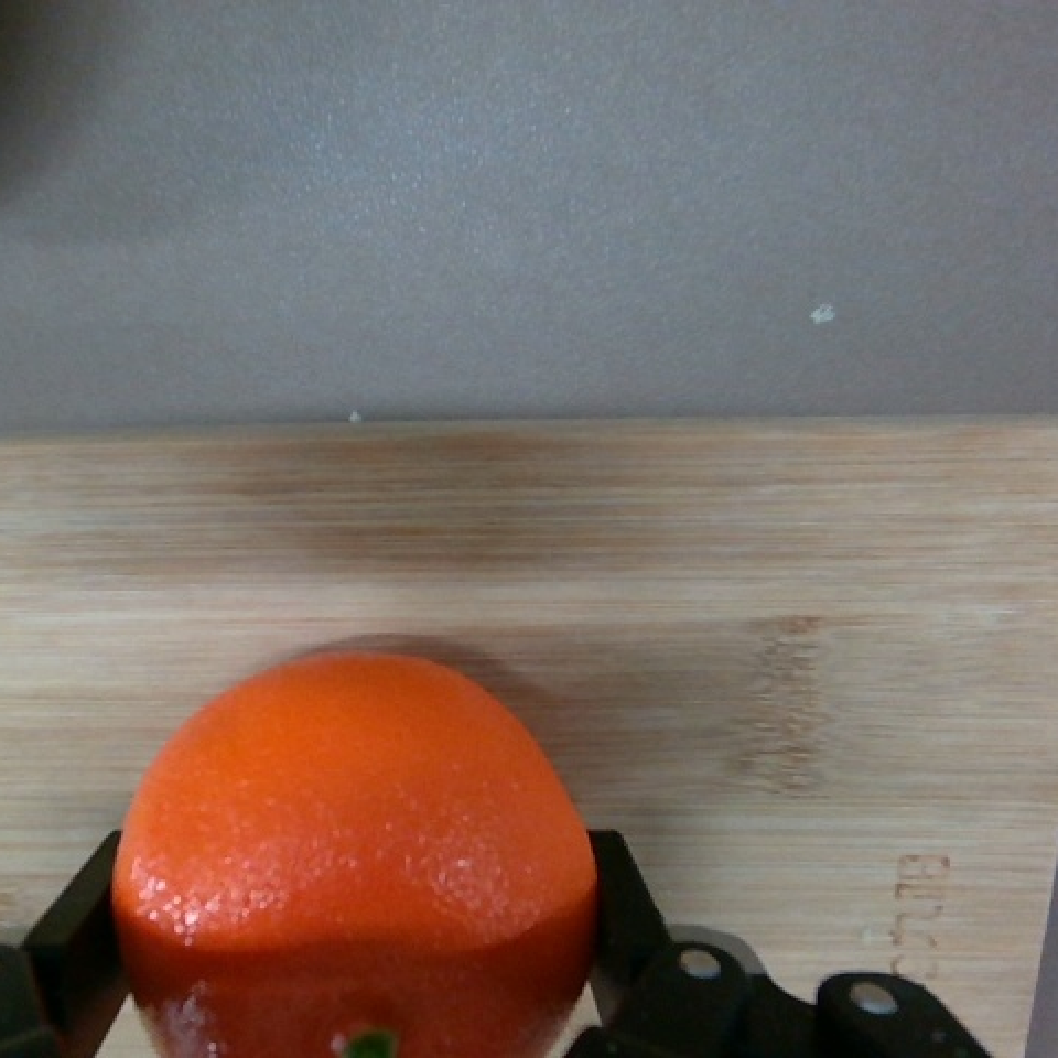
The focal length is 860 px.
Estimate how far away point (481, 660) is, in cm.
16.2
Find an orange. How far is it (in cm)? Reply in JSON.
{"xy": [355, 865], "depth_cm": 11.4}
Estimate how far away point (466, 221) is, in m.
0.156
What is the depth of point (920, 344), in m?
0.156
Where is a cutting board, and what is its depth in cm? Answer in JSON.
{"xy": [792, 649], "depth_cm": 15.9}
